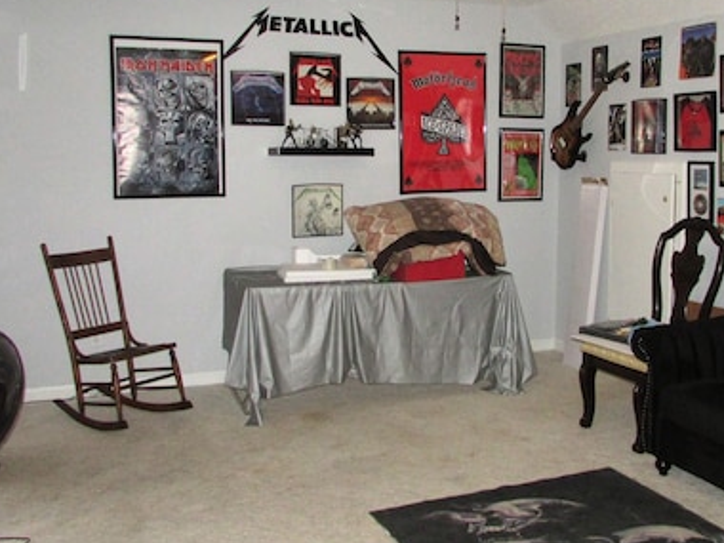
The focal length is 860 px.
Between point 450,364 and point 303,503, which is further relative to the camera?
point 450,364

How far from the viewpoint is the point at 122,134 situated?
5765mm

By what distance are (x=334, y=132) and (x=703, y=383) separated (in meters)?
3.18

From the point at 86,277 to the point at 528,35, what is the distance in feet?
12.0

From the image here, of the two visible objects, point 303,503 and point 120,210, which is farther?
point 120,210

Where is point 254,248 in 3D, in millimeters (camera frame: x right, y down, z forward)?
(-739, -165, 6130)

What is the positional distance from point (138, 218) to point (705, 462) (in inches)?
151

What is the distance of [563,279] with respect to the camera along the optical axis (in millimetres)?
6777

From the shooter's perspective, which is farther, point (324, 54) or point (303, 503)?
point (324, 54)

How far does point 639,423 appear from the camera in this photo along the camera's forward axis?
4.43m

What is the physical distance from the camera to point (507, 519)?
3804mm

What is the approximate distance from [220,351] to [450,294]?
5.68 feet

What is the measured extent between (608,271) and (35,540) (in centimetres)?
403

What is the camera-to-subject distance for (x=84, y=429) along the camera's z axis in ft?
17.1

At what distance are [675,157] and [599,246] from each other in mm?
985

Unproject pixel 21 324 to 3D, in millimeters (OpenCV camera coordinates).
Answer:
(-2143, 328, 5791)

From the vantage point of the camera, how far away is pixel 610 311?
242 inches

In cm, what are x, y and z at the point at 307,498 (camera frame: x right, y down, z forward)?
(-24, 105, 413)

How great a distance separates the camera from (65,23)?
5.61 metres

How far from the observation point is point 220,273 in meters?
6.09

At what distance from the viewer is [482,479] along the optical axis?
14.0ft
